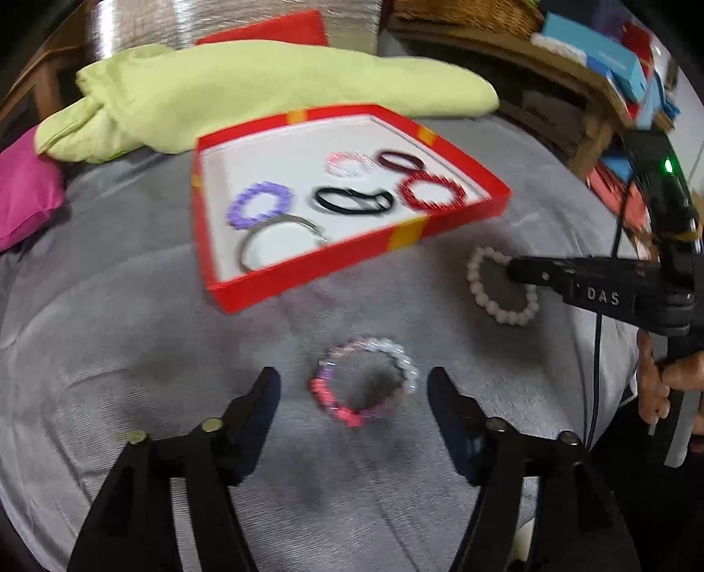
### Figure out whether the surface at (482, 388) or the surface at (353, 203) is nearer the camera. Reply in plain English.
Of the surface at (353, 203) and the surface at (482, 388), the camera is closer to the surface at (482, 388).

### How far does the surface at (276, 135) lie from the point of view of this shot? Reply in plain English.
Seen from the camera, the surface at (276, 135) lies at a depth of 0.304 m.

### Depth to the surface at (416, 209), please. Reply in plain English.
The range from the camera to the surface at (416, 209) is 0.219 m.

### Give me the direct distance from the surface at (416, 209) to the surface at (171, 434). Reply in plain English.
Straight-line distance, the surface at (416, 209) to the surface at (171, 434): 0.246 m.

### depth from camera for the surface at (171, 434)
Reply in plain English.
Looking through the camera, the surface at (171, 434) is about 0.117 m away.

